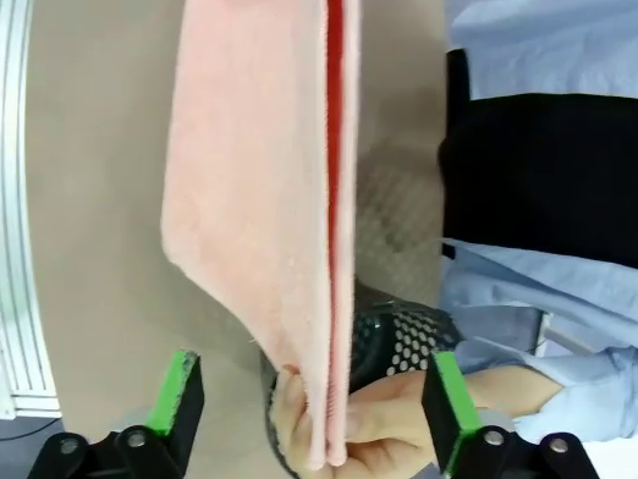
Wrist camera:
**Could you check which is nearer to the camera, the spot at (523,23) or the spot at (377,238)?**
the spot at (523,23)

**the depth at the spot at (384,108)? I need it in m.**
0.600 meters

**What depth does the camera see the spot at (374,127) at? I need it in m.**
0.601 meters

**Straight-line distance, the spot at (384,108) to the spot at (78,213)? I need it in m.**
0.439 meters

**the depth at the spot at (78,213)? I need it in m.**
0.515 meters

**Work out how far the spot at (3,121) is from the camera's viewpoint. I need it in m.**
0.580 meters

**depth of the spot at (491,263)
I need it in m.**
0.550 meters

**Report the point-to-point distance between the spot at (377,238) and the spot at (523,23). I need it in m.**
0.360 meters

